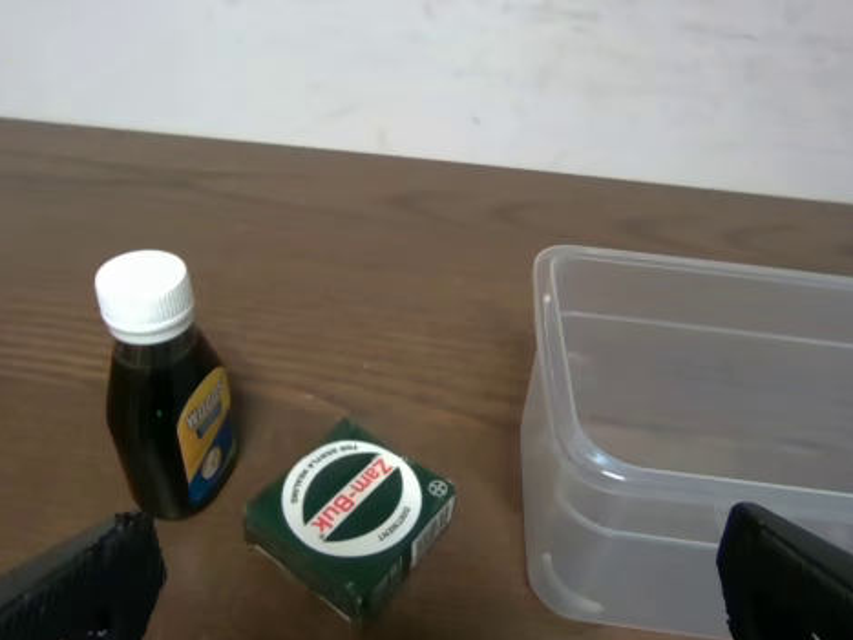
Q1. Is the container seen at <784, 390> less than 230 mm from the gripper's fingertips?
[a] No
[b] Yes
A1. a

Q2. Robot, is the green Zam-Buk box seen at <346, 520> under 300 mm from your finger tips?
[a] No
[b] Yes
A2. b

Q3. How far are the fingers' ends from the white cap?
[a] 80 mm
[b] 151 mm
A3. b

Q4. How far apart sideways are the gripper tips and the bottle, and in what direction?
[a] left 93 mm
[b] right 93 mm
A4. a

